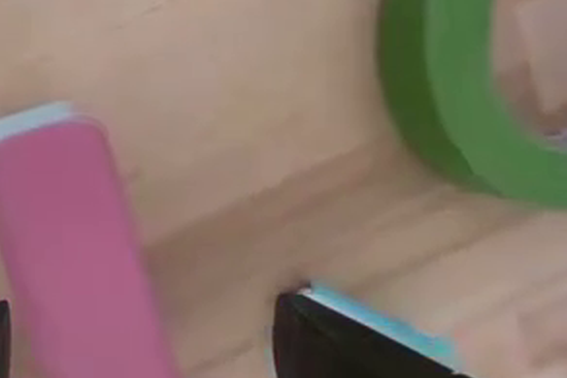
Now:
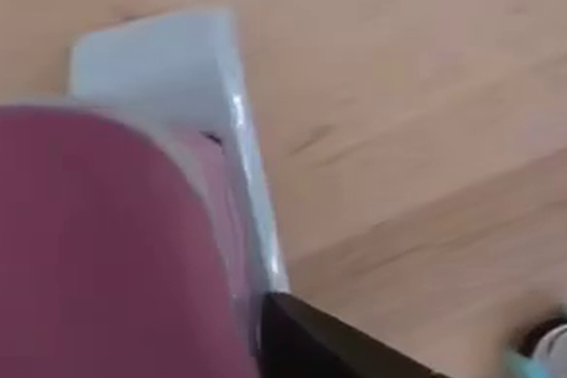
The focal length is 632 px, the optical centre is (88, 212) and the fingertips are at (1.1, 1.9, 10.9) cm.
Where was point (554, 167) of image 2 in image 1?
[287, 189]
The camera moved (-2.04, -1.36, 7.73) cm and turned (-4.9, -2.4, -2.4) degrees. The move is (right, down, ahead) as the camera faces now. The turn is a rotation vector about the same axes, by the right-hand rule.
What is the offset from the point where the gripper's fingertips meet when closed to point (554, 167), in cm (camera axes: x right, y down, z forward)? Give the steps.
Same point in image 1: (287, 189)
Lens distortion: small
Corrected for the turn = (287, 189) rotated by (4.9, 2.4, 2.4) degrees = (320, 143)
Parallax in x = 320 - 554 = -234 px
Pixels from centre = 320 - 88 = 232 px
Depth = (focal length * move right - pixels from centre * move ahead) / parallax = (632 * (-2.04) - 232 * 7.73) / (-234) = (-1289.28 - 1793.36) / (-234) = -3082.64 / (-234) = 13.2 cm
Right of the camera ≈ 9.9 cm
Down from the camera ≈ -1.0 cm
From the fingertips = (right, down, depth) - fingertips = (9.9, -1.0, 13.2) - (1.1, 1.9, 10.9) = (8.8, -2.9, 2.3) cm
Between the fingers? no
